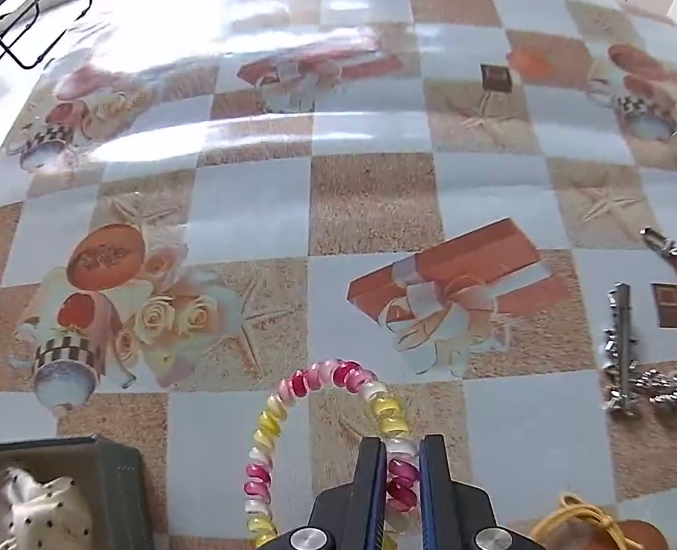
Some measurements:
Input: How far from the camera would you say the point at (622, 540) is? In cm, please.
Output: Roughly 14.2 cm from the viewpoint.
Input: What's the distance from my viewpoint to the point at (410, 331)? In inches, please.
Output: Looks like 8.0 in.
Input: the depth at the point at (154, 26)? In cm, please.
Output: Maybe 32.7 cm.
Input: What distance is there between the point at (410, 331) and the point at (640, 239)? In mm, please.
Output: They're about 143 mm apart.
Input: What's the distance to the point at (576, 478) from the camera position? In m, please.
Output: Close to 0.165 m.
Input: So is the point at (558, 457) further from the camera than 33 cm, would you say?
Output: no
